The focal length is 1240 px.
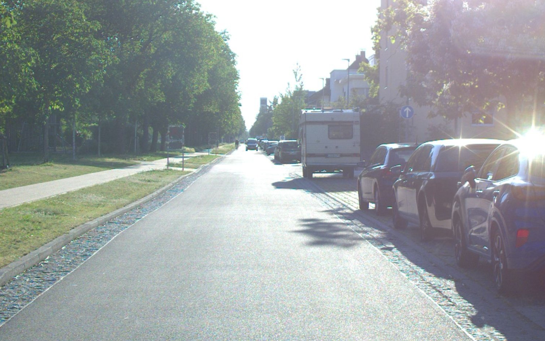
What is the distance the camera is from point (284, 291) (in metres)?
12.4

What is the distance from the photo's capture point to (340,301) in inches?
459

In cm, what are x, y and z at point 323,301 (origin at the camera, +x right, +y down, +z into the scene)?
(48, 122, 1163)

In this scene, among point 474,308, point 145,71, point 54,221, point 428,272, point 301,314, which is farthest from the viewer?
point 145,71

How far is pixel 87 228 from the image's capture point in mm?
19286

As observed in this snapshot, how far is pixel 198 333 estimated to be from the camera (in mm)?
9656

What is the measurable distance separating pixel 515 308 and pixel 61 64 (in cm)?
4189

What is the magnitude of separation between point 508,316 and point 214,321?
8.96 ft

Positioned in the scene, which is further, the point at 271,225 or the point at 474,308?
the point at 271,225

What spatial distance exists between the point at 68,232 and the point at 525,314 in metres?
8.89

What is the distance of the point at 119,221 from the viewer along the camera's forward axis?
893 inches

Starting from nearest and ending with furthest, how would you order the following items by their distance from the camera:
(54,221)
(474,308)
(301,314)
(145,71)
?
(301,314)
(474,308)
(54,221)
(145,71)

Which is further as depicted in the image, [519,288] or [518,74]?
[518,74]

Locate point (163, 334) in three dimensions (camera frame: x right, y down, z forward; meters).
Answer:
(-0.85, 1.26, 9.68)

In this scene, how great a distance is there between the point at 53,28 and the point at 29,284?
39.1 metres

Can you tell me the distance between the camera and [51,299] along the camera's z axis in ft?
39.3

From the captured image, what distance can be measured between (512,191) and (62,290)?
15.1 ft

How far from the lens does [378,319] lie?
34.9 ft

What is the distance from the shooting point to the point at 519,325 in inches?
418

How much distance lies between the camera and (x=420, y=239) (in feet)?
61.3

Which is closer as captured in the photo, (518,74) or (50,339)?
(50,339)

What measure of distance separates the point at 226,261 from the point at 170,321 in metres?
4.85

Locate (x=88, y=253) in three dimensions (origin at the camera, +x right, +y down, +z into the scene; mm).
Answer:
(-2426, 1087, 16452)
